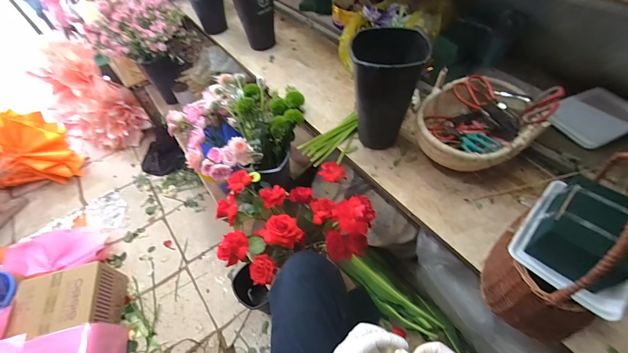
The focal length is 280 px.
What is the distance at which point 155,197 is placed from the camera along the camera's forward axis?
6.157 feet

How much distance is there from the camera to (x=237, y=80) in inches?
44.53

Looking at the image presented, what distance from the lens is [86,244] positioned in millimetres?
1529

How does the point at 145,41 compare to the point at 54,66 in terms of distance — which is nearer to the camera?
the point at 145,41

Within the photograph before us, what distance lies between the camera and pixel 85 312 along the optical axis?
1.209 m

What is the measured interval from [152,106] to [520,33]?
2288 millimetres

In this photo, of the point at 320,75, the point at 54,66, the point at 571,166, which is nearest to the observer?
the point at 571,166

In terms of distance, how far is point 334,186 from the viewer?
1.028 metres

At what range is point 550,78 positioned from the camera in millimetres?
1054

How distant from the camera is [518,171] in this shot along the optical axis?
828 mm

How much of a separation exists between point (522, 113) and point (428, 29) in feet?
1.536

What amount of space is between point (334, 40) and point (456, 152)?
94.5 centimetres

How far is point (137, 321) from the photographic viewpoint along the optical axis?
1384mm

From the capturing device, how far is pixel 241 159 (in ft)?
3.317

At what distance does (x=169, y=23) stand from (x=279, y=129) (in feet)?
3.651

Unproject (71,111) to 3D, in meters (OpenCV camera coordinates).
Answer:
(-1.865, -0.501, 2.165)

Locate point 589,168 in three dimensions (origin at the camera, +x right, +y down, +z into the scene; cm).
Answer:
(76.6, -2.2, 78.4)

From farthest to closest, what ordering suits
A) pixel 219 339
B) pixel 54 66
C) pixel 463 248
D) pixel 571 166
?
pixel 54 66
pixel 219 339
pixel 571 166
pixel 463 248

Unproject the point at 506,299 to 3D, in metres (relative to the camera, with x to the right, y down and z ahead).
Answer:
(0.365, 0.233, 0.532)

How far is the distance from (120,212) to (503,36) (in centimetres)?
225.5

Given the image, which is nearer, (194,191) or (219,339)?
(219,339)

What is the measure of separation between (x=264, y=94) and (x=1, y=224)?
82.24 inches

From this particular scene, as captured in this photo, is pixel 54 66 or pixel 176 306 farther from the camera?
pixel 54 66
